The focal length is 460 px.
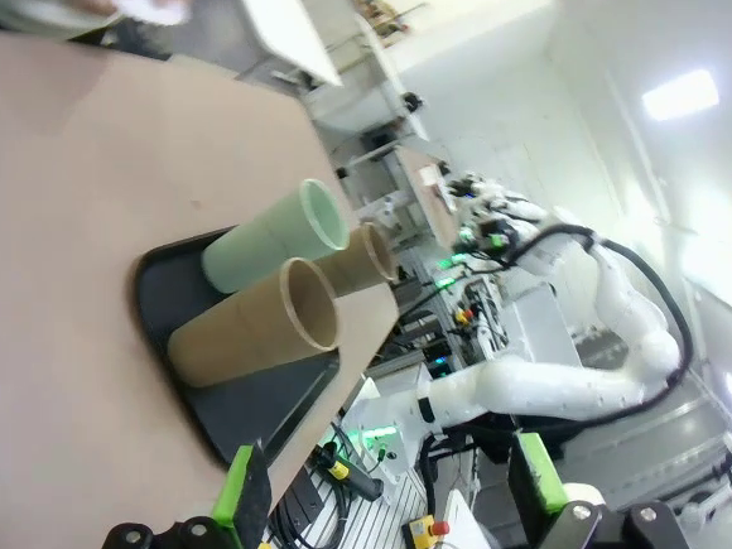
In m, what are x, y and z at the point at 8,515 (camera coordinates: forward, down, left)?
(0.208, 0.162, 0.245)

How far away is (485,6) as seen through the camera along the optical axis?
3.475 metres

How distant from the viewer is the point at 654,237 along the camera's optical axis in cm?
421.1

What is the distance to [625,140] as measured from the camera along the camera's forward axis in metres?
3.853

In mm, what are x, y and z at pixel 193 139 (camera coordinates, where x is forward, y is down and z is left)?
(598, -192, 244)

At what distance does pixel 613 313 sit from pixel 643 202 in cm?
404.3

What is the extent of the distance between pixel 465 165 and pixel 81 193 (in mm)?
5443

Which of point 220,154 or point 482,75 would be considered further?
point 482,75

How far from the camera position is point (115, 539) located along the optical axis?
7.9 cm

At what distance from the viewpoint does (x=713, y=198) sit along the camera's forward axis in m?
2.493

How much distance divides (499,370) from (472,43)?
147.23 inches

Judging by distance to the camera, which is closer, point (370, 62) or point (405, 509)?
point (405, 509)

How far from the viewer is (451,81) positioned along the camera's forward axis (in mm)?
4599

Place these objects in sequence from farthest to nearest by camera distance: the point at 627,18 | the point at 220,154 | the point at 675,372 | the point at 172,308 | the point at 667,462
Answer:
the point at 667,462, the point at 627,18, the point at 675,372, the point at 220,154, the point at 172,308

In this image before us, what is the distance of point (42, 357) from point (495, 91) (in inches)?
223.93

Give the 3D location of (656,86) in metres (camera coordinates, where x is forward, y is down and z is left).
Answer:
(2.649, -1.384, -2.104)

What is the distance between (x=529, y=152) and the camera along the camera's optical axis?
5.234 meters

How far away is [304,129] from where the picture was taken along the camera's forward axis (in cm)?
101.9

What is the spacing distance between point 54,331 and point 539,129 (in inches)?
223.56

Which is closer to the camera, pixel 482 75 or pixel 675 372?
pixel 675 372

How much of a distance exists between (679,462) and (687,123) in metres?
2.554

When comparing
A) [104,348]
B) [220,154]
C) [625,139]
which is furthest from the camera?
[625,139]

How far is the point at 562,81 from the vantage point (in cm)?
490.7
